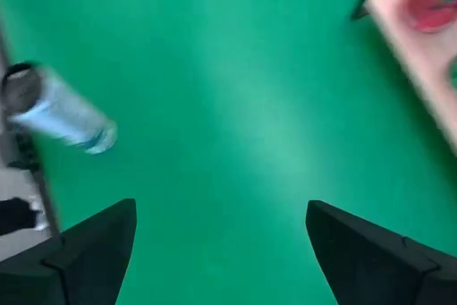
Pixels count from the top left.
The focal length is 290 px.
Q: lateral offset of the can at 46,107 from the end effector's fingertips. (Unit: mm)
It comes to 157 mm left.
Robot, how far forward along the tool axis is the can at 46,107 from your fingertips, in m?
0.185 m more.
